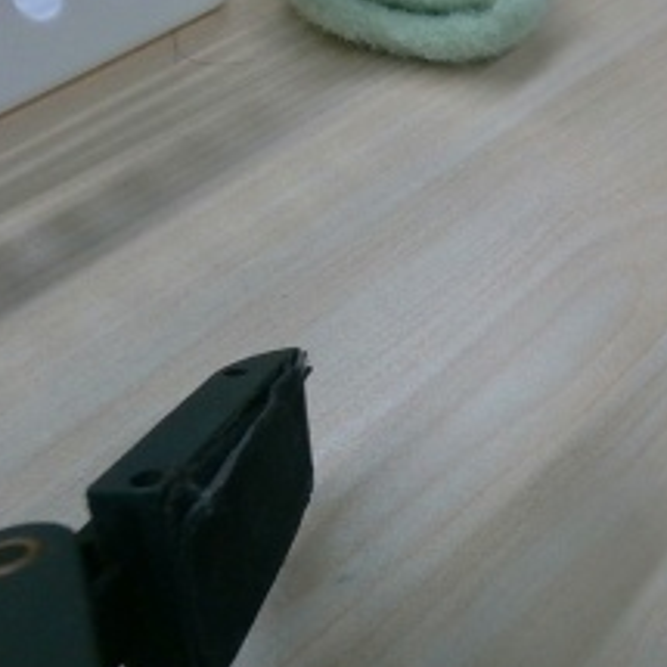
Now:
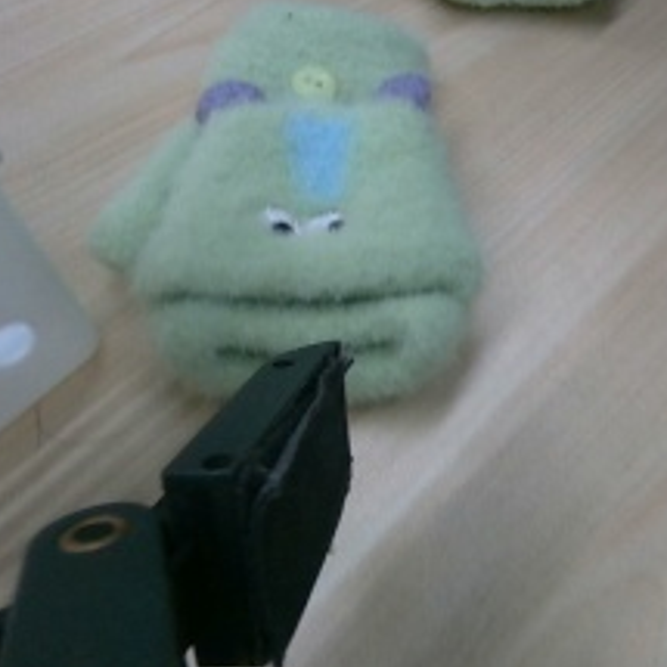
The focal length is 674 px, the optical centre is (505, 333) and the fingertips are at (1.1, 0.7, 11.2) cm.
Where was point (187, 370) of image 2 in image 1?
out of view
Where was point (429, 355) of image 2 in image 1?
[519, 14]
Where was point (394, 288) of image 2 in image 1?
out of view
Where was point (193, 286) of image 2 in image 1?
out of view
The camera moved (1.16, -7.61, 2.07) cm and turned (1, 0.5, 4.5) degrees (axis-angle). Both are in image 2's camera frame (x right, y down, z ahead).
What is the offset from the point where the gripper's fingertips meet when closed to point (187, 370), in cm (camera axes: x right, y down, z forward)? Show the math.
Same point in image 1: out of view, so can't triangulate
Depth ≈ 13.3 cm
Right of the camera = (x - centre x) × depth / focal length = (187 - 505) × 13.3 / 674 = -6.3 cm
Down from the camera = (y - centre y) × depth / focal length = (370 - 333) × 13.3 / 674 = 0.7 cm
Offset = (right, down, depth) - fingertips = (-6.3, 0.7, 13.3) - (1.1, 0.7, 11.2) = (-7.4, 0.0, 2.1) cm
Between the fingers? no
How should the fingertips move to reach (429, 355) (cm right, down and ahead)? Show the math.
Same point in image 1: (519, 14)
Lens distortion: small
Corrected for the turn = (519, 14) rotated by (-1, -0.5, -4.5) degrees = (489, 28)
Disparity in y = 28 - 355 = -327 px
Pixels from centre = 28 - 333 = -305 px
Depth = (focal length × move down - pixels from centre × move ahead) / disparity = (674 × (-7.61) - (-305) × 2.07) / (-327) = (-5129.14 - (-631.35)) / (-327) = -4497.79 / (-327) = 13.8 cm
Right of the camera = (x - centre x) × depth / focal length = (429 - 505) × 13.8 / 674 = -1.6 cm
Down from the camera = (y - centre y) × depth / focal length = (355 - 333) × 13.8 / 674 = 0.5 cm
Offset = (right, down, depth) - fingertips = (-1.6, 0.5, 13.8) - (1.1, 0.7, 11.2) = (-2.7, -0.2, 2.6) cm
Between the fingers? no
